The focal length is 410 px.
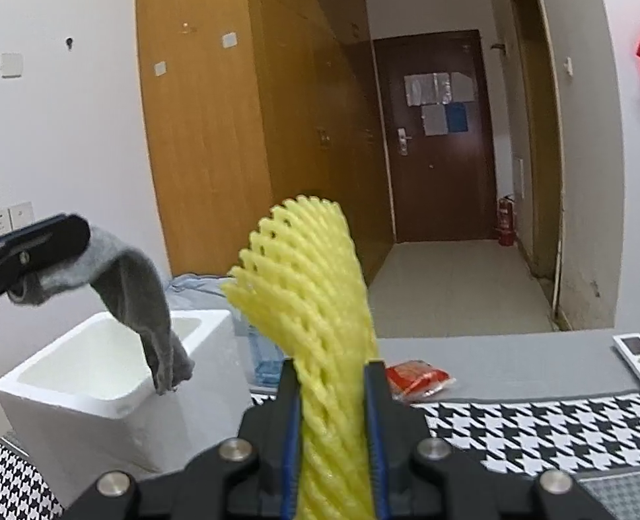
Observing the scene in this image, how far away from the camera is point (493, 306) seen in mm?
2324

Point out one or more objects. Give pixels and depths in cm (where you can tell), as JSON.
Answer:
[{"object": "houndstooth-patterned table", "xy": [518, 445], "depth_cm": 33.5}, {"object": "open white foam box", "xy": [113, 390]}, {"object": "red packet", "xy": [417, 379], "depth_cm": 44.5}, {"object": "yellow foam net sleeve", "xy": [316, 347]}]

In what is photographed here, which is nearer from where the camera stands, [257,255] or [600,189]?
[257,255]

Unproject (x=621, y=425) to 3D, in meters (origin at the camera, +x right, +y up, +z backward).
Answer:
(0.317, -0.173, -0.312)

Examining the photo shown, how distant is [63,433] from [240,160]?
140.3 centimetres

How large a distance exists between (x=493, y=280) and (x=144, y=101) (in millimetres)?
2470

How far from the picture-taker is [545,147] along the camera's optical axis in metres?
2.316

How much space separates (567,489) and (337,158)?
2372 millimetres

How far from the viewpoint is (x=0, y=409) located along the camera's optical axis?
923 millimetres

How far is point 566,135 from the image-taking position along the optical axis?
5.291ft

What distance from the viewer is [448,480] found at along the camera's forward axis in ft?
0.215

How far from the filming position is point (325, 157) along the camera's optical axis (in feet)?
7.019

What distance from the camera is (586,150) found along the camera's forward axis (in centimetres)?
135.2

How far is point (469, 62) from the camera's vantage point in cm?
326.9

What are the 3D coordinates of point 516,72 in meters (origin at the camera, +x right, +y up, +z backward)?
(1.450, 1.411, -2.534)

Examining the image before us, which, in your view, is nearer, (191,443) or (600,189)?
(191,443)

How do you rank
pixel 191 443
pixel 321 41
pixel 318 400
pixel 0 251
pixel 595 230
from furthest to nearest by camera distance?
pixel 321 41 > pixel 595 230 > pixel 191 443 > pixel 0 251 > pixel 318 400

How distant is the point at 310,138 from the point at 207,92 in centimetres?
60.8
